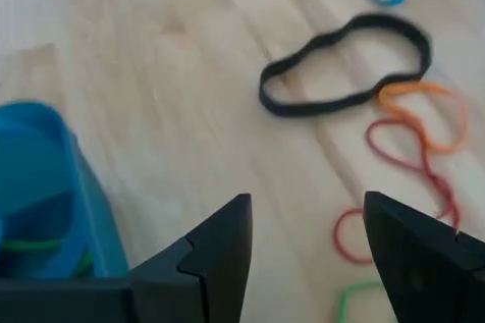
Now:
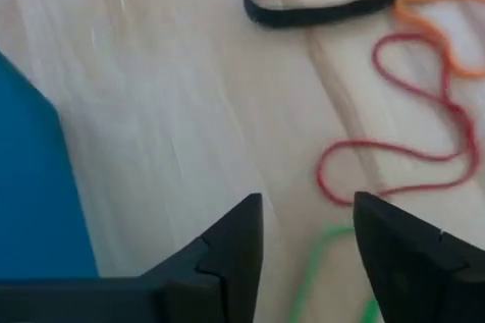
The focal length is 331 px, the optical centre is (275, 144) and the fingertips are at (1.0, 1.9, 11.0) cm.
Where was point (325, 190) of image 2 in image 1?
[343, 251]
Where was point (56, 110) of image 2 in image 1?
[105, 191]
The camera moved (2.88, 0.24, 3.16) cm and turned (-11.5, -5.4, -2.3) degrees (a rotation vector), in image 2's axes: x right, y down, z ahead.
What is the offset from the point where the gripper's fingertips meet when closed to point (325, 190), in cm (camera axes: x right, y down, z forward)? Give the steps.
Same point in image 1: (343, 251)
Lens distortion: small
Corrected for the turn = (343, 251) rotated by (11.5, 5.4, 2.3) degrees = (370, 186)
Shift in x = 370 - 325 = 45 px
Pixels from centre = 370 - 275 = 95 px
Depth = (focal length * move right - pixels from centre * move ahead) / shift = (331 * 2.88 - 95 * 3.16) / 45 = (953.28 - 300.2) / 45 = 653.08 / 45 = 14.5 cm
Right of the camera = (x - centre x) * depth / focal length = (325 - 275) * 14.5 / 331 = 2.2 cm
Down from the camera = (y - centre y) * depth / focal length = (190 - 144) * 14.5 / 331 = 2.0 cm
From the fingertips = (right, down, depth) - fingertips = (2.2, 2.0, 14.5) - (1.0, 1.9, 11.0) = (1.2, 0.1, 3.5) cm
Between the fingers? no
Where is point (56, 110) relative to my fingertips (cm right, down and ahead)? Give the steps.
Same point in image 1: (105, 191)
Lens distortion: small
Corrected for the turn = (105, 191) rotated by (11.5, 5.4, 2.3) degrees = (143, 118)
Shift in x = 143 - 56 = 87 px
Pixels from centre = 143 - 275 = -132 px
Depth = (focal length * move right - pixels from centre * move ahead) / shift = (331 * 2.88 - (-132) * 3.16) / 87 = (953.28 - (-417.12)) / 87 = 1370.4 / 87 = 15.8 cm
Right of the camera = (x - centre x) * depth / focal length = (56 - 275) * 15.8 / 331 = -10.5 cm
Down from the camera = (y - centre y) * depth / focal length = (110 - 144) * 15.8 / 331 = -1.6 cm
From the fingertips = (right, down, depth) - fingertips = (-10.5, -1.6, 15.8) - (1.0, 1.9, 11.0) = (-11.5, -3.5, 4.8) cm
Between the fingers? no
